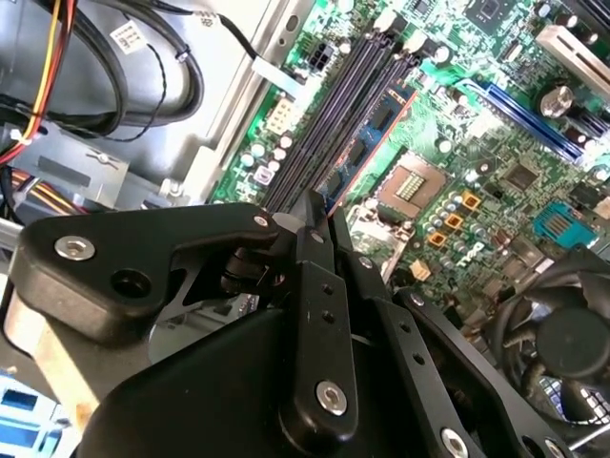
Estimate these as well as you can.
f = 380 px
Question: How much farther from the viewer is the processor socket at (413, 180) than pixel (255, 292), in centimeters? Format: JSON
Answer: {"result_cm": 15.6}

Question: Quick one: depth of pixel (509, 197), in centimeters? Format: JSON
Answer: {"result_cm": 28.0}

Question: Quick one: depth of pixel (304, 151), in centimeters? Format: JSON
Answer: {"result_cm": 24.5}

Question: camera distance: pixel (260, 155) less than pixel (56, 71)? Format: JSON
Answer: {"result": false}

